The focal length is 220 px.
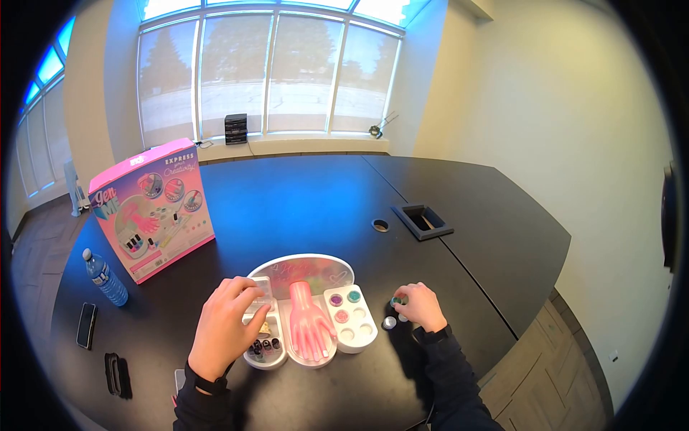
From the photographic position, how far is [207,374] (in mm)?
189

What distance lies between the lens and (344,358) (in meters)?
0.408

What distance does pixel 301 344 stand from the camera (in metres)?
0.364

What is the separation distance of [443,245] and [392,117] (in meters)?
2.509

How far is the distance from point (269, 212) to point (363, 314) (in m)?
0.514

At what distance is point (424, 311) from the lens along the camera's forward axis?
41.6cm

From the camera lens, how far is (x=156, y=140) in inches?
73.69

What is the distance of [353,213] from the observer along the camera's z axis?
2.692 feet

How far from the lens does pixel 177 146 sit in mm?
387

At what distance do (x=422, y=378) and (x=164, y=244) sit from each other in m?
0.718

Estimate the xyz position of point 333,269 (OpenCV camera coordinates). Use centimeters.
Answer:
(-2.2, 12.7, 52.6)

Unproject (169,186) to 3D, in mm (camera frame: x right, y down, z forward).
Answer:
(-416, -72, 408)

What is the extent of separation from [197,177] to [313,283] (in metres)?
0.399

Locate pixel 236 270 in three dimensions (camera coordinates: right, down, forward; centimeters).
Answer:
(-29.6, 14.9, 55.5)

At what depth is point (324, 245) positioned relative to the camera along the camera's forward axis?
65.6cm

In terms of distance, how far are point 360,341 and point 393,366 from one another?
10.4cm

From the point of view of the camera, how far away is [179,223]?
0.469 m
